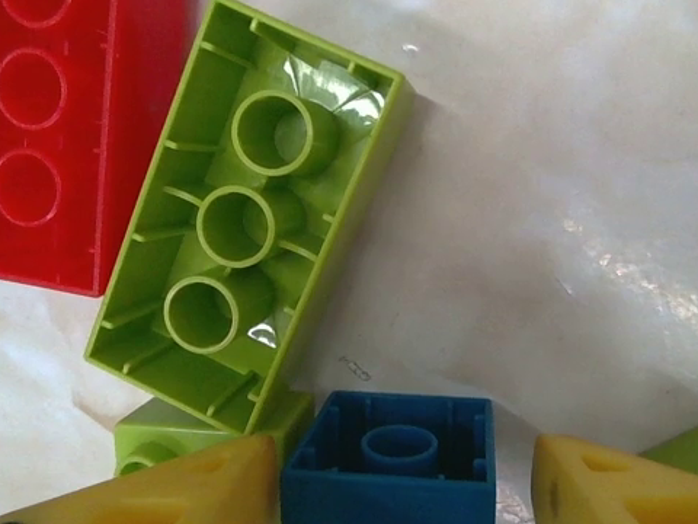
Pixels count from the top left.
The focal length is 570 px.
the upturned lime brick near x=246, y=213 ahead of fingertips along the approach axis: 28 mm.
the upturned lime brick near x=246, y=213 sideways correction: 29 mm to the left.
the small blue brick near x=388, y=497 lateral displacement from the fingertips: 3 mm to the left.
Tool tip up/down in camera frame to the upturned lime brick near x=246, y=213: Up.
